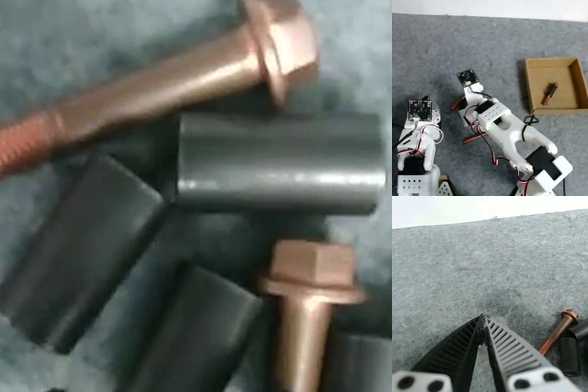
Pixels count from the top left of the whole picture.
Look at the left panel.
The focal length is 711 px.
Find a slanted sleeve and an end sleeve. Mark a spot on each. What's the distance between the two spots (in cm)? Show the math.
Slanted sleeve: pixel (78, 250), depth ≈ 12.1 cm
End sleeve: pixel (283, 163), depth ≈ 11.6 cm
Offset in the image plane ≈ 3.6 cm
Depth offset = 12.1 - 11.6 = 0.5 cm
Total distance = √(offset in the image plane² + depth offset²) = √(3.6² + 0.5²) = 3.6 cm
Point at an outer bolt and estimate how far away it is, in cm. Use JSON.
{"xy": [120, 100], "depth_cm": 12.3}
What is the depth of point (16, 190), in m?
0.133
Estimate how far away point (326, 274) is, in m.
0.117
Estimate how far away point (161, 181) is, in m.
0.125
